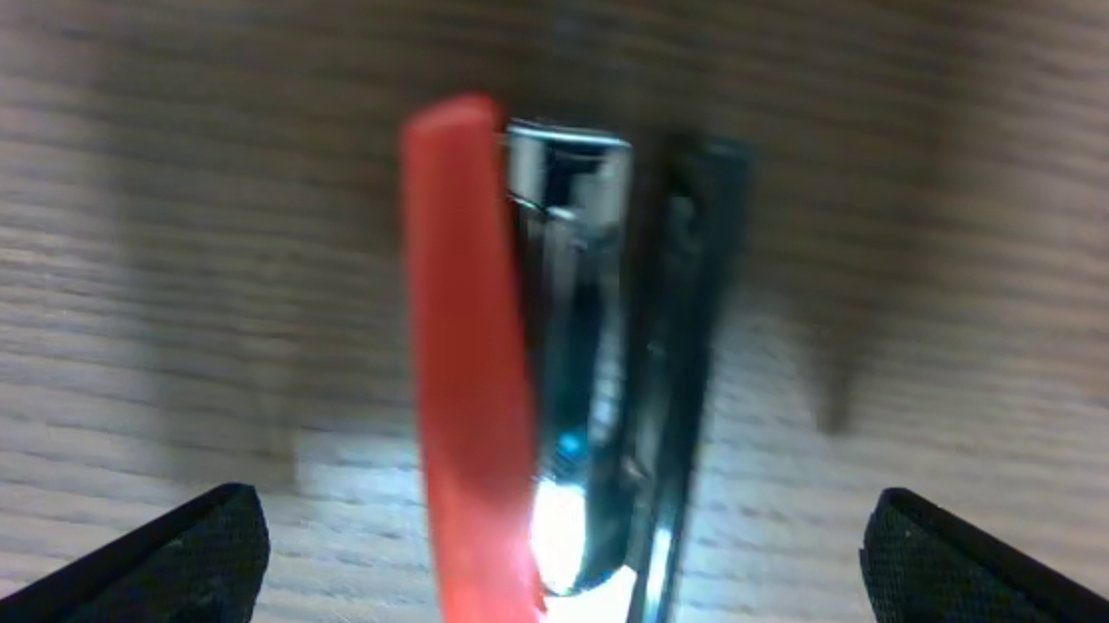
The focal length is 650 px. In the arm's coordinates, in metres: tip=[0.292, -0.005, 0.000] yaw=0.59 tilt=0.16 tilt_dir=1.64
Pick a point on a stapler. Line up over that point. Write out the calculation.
Stapler: pixel (566, 305)
Spot straight below the gripper: (554, 522)
Gap right in the image: about 0.001 m
Gap up in the image: about 0.035 m
Image right, in the arm's axes = (cos(yaw), sin(yaw)) = (cos(0.59), sin(0.59)) = (0.831, 0.556)
Image up, in the arm's axes = (-sin(yaw), cos(yaw)) = (-0.556, 0.831)
Move = gap right * image right + gap up * image up = 0.001 * (0.831, 0.556) + 0.035 * (-0.556, 0.831) = (-0.019, 0.030) m
Target = tip + move = (0.292, -0.005) + (-0.019, 0.030) = (0.273, 0.025) m
Length of the move = sqrt((-0.019)^2 + 0.030^2) = 0.036 m
Lined up to begin with (within 0.02 m)? 0.036 >= 0.02, so no
